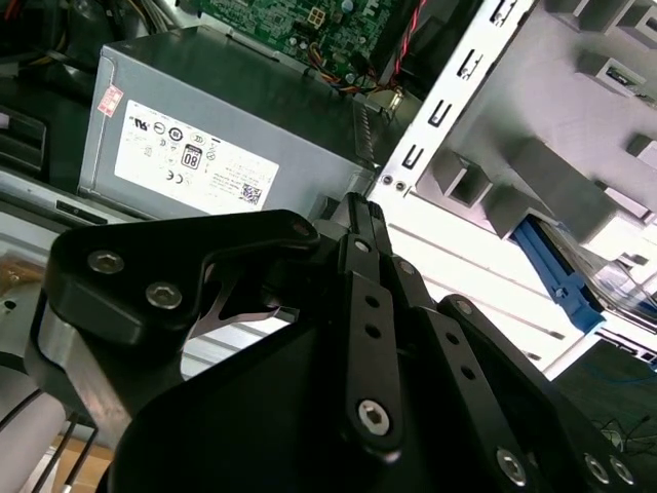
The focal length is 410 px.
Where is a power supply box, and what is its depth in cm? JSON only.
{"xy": [206, 127], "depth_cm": 19.7}
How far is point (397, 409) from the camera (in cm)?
6.7
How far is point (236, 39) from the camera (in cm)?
30.6
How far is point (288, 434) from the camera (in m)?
0.064
